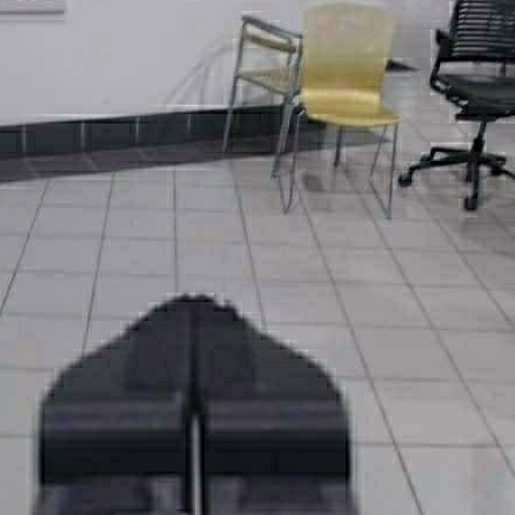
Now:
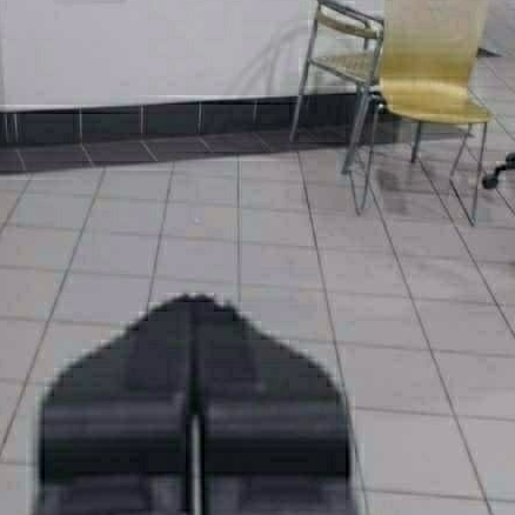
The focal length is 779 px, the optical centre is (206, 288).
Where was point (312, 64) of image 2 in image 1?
[240, 78]
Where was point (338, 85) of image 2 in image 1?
[264, 98]
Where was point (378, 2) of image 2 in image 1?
[297, 20]
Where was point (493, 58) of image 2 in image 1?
[411, 72]
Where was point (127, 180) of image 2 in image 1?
[70, 189]
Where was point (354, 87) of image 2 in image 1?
[279, 99]
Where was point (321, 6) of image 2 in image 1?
[246, 24]
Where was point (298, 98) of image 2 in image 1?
[228, 111]
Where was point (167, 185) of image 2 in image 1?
[108, 192]
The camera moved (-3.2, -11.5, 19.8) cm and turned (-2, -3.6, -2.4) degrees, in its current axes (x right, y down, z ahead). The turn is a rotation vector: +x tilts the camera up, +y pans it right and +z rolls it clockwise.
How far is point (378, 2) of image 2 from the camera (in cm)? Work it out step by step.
Same point in image 1: (297, 20)
Lens distortion: small
With the camera's turn undone = (297, 20) rotated by (2, 3.6, 2.4) degrees = (361, -8)
Shift in x = 361 - 378 = -17 px
Pixels from centre = 361 - 206 = 155 px
Depth = (focal length * move right - pixels from centre * move ahead) / shift = (779 * (-3.2) - 155 * 19.8) / (-17) = (-2492.8 - 3069) / (-17) = -5561.8 / (-17) = 327.2 cm
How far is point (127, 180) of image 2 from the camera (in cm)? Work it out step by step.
Same point in image 1: (70, 189)
Lens distortion: small
With the camera's turn undone = (70, 189) rotated by (2, 3.6, 2.4) degrees = (124, 158)
Shift in y = 158 - 180 = -22 px
Pixels from centre = 158 - 288 = -130 px
Depth = (focal length * move down - pixels from centre * move ahead) / shift = (779 * (-11.5) - (-130) * 19.8) / (-22) = (-8958.5 - (-2574)) / (-22) = -6384.5 / (-22) = 290.2 cm
